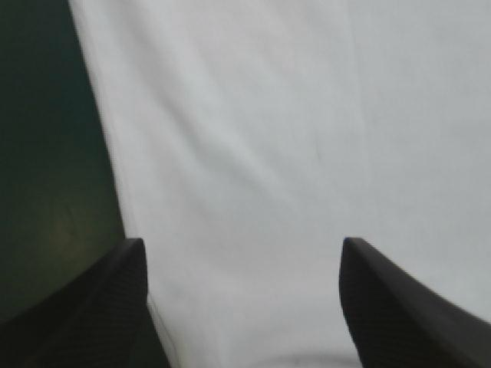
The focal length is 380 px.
### left/right distance from the fingertips to the teal-green cover at (46, 154)
A) left 0.100 m
B) right 0.100 m
A

### Along the approach vector, what's the offset from the TCP to the teal-green cover at (46, 154)?
A) 0.144 m
B) 0.084 m
C) 0.049 m
B

### How much higher or lower than the tool line is the teal-green cover at (46, 154), as seen by the wrist camera?
Up 0.008 m

